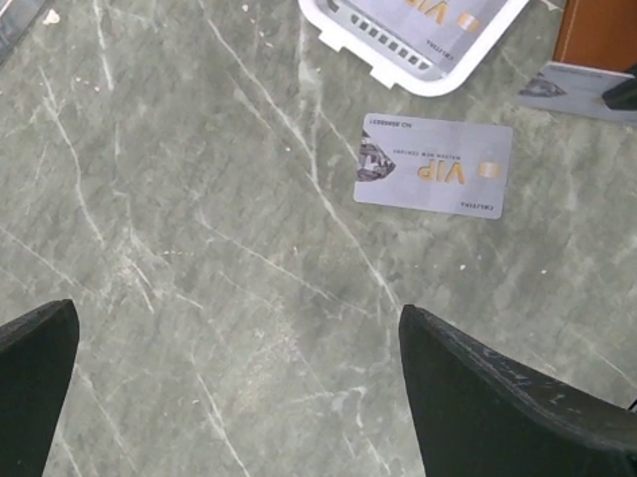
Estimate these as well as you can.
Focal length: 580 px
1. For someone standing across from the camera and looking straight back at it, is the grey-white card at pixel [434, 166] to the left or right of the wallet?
right
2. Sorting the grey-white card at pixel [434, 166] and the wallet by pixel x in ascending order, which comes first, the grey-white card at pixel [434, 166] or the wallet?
the grey-white card
